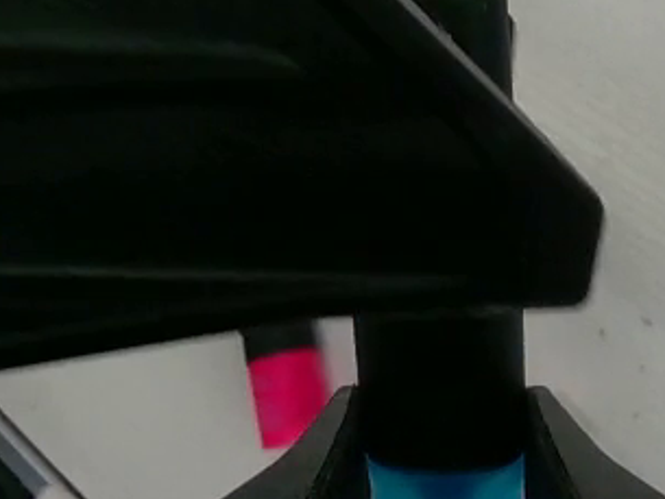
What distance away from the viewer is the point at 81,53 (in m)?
0.074

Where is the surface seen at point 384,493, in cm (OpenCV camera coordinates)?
(0.8, 3.8, 13.4)

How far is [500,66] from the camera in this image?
0.373ft

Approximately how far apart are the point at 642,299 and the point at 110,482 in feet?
0.707

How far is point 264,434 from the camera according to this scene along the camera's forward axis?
0.311 m

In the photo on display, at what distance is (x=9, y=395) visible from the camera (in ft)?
1.217

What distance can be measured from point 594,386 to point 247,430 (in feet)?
0.428

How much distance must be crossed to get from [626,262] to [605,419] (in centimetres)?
5.4

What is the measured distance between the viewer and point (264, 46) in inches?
3.00

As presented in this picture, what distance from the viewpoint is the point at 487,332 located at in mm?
126

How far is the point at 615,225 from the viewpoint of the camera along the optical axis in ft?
0.950

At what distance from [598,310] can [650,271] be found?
22 millimetres

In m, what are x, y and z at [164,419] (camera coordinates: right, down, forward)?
(-0.064, 0.066, 0.342)

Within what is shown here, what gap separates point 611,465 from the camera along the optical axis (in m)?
0.102

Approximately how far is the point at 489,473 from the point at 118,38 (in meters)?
0.087

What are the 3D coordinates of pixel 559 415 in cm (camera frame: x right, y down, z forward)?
(3.4, 2.5, 12.4)

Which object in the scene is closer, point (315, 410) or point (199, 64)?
point (199, 64)

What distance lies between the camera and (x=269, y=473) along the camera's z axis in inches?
4.11

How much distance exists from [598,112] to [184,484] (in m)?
0.208
